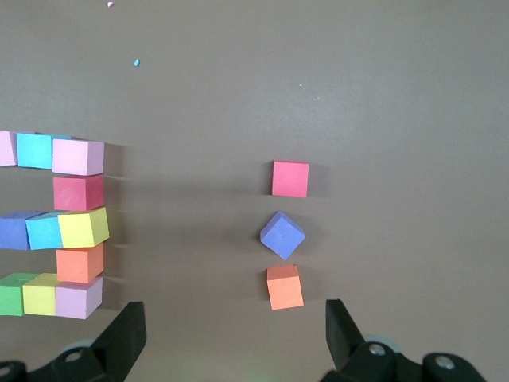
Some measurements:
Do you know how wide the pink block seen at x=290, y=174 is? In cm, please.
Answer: 5.9
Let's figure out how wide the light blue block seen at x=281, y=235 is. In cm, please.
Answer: 6.8
